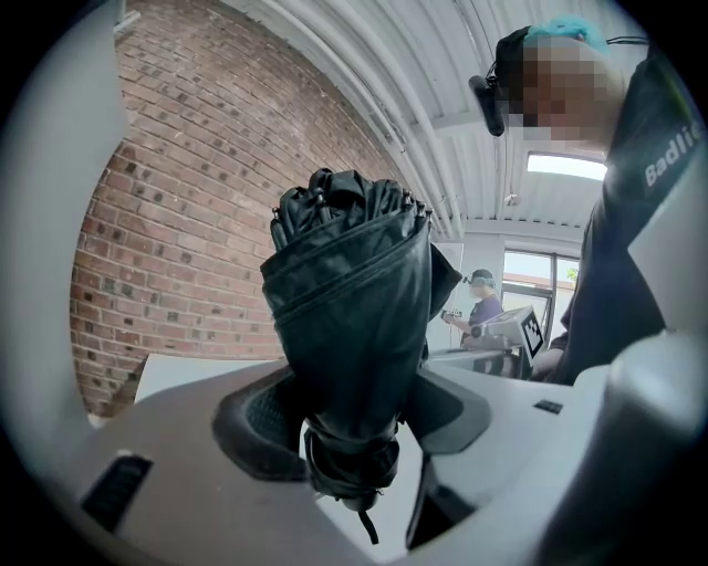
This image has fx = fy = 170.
From the lens, point (323, 324) is about 7.1 cm away.
From the viewpoint of this photo, point (333, 369) is 7.5 cm away.
From the viewpoint of this photo, point (433, 137) is 96.3 cm away.
Relative to the camera, point (266, 248) sits at a depth of 67.5 cm.
Point (233, 313) lies at a distance from point (362, 427) of about 73.1 cm.
Going straight from point (333, 369) to point (378, 197) covers 8.8 cm.
